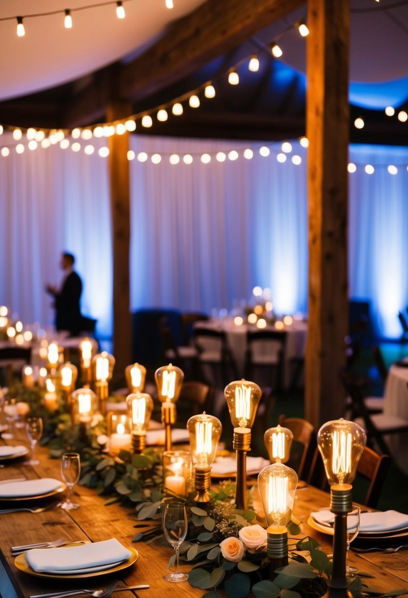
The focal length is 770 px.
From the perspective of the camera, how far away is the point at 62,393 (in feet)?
11.9

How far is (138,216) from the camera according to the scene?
39.9ft

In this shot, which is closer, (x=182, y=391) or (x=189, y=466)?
(x=189, y=466)

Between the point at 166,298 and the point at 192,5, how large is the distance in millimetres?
6406

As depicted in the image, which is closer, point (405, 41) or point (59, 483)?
point (59, 483)

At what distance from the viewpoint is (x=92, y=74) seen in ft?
30.3

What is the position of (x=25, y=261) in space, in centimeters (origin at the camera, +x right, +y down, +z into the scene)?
(-266, -56, 1162)

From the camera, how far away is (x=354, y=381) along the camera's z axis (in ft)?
15.2

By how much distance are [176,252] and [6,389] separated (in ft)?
26.8

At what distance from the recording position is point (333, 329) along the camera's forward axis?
478 centimetres

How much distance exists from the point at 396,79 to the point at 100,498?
18.9 feet

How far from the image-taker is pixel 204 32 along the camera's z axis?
6273 millimetres

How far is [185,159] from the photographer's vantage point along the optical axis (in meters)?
11.0

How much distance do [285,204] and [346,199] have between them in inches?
330

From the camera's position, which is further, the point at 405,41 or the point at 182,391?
the point at 405,41

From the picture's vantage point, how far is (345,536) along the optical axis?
4.92ft

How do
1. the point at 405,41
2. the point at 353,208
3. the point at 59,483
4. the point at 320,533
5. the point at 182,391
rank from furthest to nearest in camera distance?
the point at 353,208, the point at 405,41, the point at 182,391, the point at 59,483, the point at 320,533

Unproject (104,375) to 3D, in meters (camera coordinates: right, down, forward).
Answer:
(-0.42, 0.32, 3.25)

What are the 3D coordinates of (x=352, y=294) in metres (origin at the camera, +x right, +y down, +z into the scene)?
(2.63, -0.08, 13.73)

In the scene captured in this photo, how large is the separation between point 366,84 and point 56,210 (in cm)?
565

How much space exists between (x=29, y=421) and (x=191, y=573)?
1.19 meters

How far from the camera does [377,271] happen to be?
1382 cm

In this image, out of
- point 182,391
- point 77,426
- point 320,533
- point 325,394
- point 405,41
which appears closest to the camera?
point 320,533
